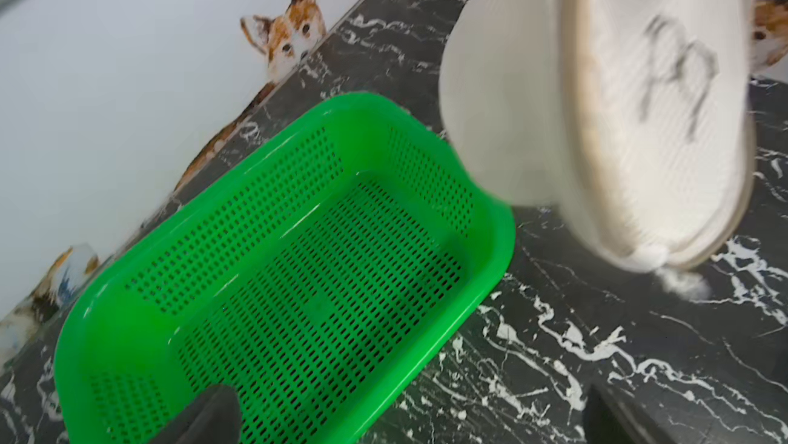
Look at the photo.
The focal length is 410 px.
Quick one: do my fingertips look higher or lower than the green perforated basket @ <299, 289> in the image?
lower
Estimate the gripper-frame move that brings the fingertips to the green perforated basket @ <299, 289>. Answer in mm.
125 to the left / 216 down / 284 forward
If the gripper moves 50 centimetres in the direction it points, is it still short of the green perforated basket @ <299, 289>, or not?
no
